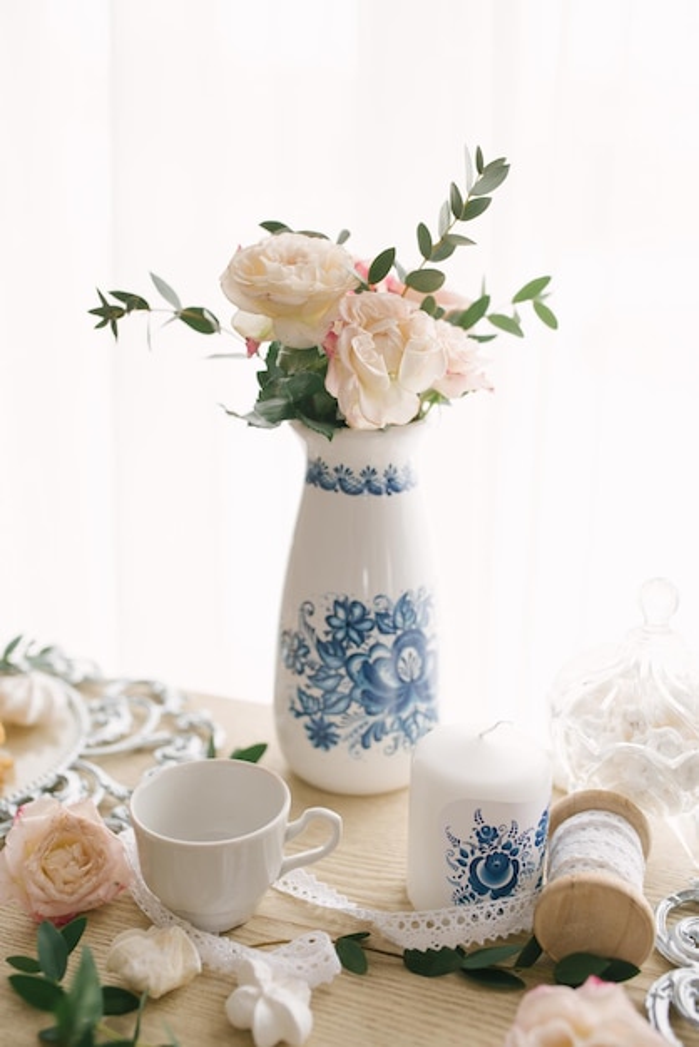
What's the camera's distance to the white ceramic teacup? The camera sees the white ceramic teacup at a depth of 95.6 cm.
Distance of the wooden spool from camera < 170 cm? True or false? True.
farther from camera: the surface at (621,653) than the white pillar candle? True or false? True.
